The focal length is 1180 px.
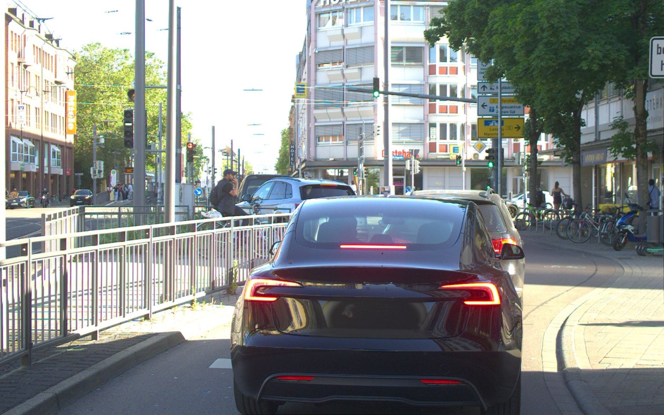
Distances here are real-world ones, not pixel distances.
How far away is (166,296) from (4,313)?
3820 millimetres

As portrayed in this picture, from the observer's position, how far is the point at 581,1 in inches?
1162

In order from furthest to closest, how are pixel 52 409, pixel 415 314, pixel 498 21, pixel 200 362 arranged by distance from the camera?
pixel 498 21, pixel 200 362, pixel 52 409, pixel 415 314

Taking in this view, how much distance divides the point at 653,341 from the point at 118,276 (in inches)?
206

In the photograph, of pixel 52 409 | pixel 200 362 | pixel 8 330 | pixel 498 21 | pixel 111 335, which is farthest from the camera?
pixel 498 21

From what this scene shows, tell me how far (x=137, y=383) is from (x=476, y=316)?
10.7 feet

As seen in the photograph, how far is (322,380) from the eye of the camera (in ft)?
22.4

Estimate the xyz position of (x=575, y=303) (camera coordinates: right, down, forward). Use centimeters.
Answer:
(318, 129, 1532)

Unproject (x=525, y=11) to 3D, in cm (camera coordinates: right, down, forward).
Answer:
(496, -484, 3005)

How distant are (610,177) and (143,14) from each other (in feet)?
86.3

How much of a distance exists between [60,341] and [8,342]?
1.09 meters

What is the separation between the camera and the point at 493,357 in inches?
270

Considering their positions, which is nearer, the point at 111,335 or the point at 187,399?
the point at 187,399

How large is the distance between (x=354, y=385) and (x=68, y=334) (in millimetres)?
3501

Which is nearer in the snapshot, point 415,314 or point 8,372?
point 415,314

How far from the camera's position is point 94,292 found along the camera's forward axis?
1004 centimetres

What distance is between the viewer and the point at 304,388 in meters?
6.90

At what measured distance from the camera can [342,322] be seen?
22.6 ft

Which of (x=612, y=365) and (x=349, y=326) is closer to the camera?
(x=349, y=326)

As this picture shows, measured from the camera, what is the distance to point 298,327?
6946mm

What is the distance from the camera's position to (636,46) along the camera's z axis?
27621 millimetres

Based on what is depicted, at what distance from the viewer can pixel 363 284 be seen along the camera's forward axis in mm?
6819

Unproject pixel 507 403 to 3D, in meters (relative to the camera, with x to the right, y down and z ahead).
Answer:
(1.08, 1.21, 7.19)
